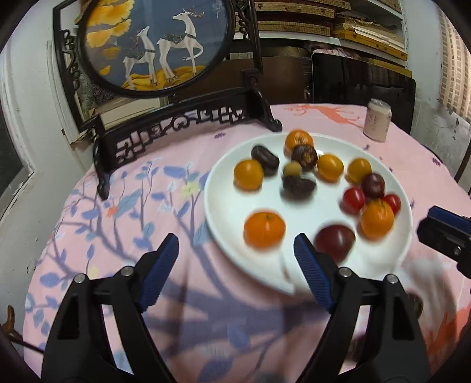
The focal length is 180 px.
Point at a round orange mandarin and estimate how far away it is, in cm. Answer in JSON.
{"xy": [264, 230], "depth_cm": 15.1}
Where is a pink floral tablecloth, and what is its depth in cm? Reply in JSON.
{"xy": [118, 236], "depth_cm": 20.2}
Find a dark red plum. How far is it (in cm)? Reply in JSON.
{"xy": [336, 240], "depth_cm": 12.5}
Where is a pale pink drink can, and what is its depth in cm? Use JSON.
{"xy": [377, 119], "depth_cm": 28.9}
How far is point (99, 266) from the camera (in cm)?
16.5
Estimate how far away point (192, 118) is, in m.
0.349
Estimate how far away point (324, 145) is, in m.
0.271
